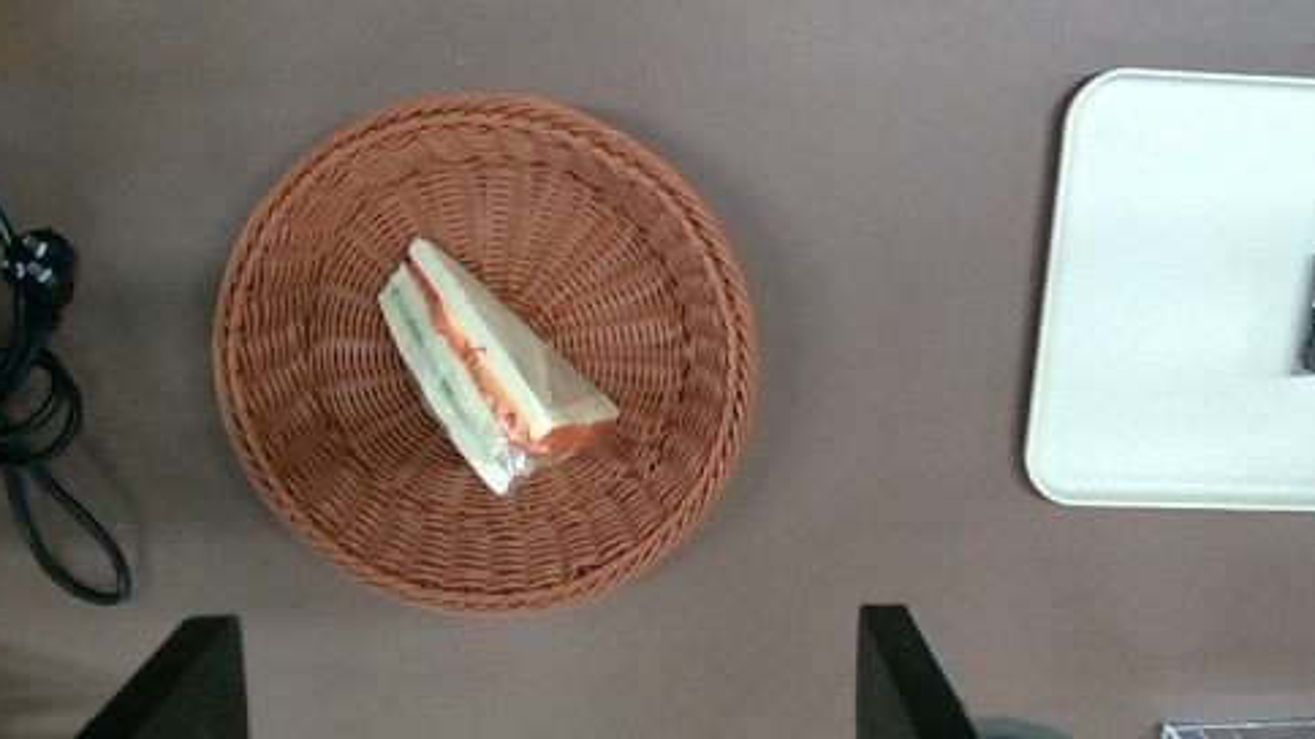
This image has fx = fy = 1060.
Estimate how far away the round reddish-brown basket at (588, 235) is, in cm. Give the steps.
Physical size ≈ 29.5 cm
Edge pixels: (215, 354), (753, 354)
Apparent size = 753 − 215 = 538 px
Distance = focal length × physical size ÷ apparent size = 1060 × 29.5 ÷ 538 = 58.1 cm
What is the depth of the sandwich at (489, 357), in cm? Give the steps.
Physical size ≈ 6.5 cm
Edge pixels: (436, 411), (522, 325)
Apparent size = √((522 − 436)² + (411 − 325)²) = 122 px
Distance = focal length × physical size ÷ apparent size = 1060 × 6.5 ÷ 122 = 56.5 cm
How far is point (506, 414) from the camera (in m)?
0.52
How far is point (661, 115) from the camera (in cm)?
60.6
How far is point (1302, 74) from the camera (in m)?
0.61
